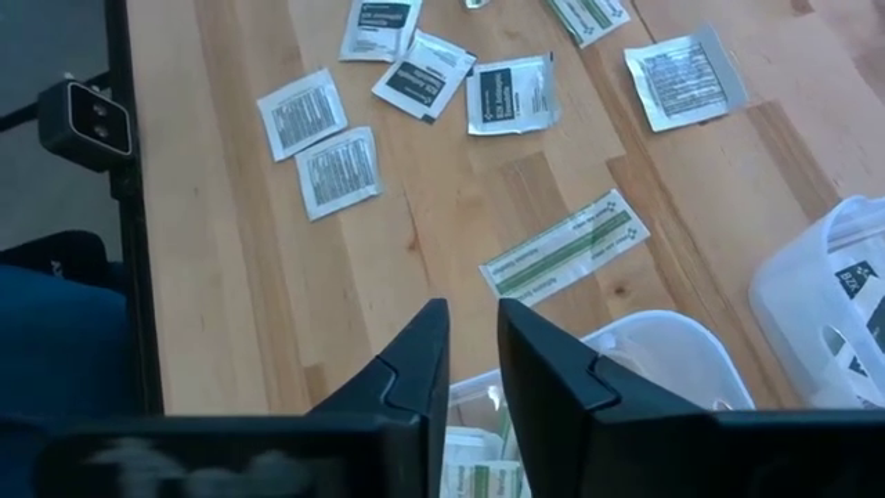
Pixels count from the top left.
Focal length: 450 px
What is the true length of the green-and-white strip located at (563, 253), not its size in pixels? No need to be exact. Maybe 3 inches.
0.51 inches of clearance, enough for the green-and-white strip located at (563, 253)? Return a boolean. False
Compute the depth of the white packet located at (419, 82) in camera coordinates. No need to be exact. It's about 12 inches away.
Say how far the green-and-white strip located at (563, 253) is from the white packet located at (419, 82). No need to be exact. 6 inches or so.
Can you tell how far the green-and-white strip located at (563, 253) is from the camera? No need to be exact. Estimated at 10 inches.
